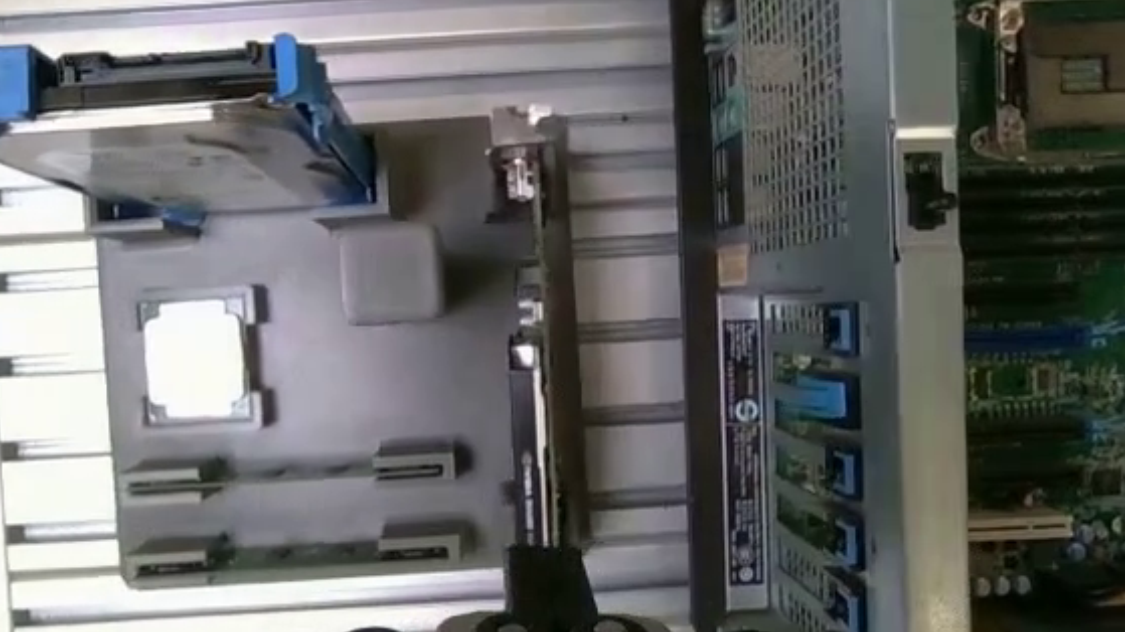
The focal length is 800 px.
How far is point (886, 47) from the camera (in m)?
0.20
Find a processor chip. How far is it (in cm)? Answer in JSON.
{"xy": [200, 363], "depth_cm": 34.9}
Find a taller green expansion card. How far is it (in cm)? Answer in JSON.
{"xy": [536, 359], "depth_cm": 29.0}
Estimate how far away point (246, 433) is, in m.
0.36
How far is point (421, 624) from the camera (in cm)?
37.2
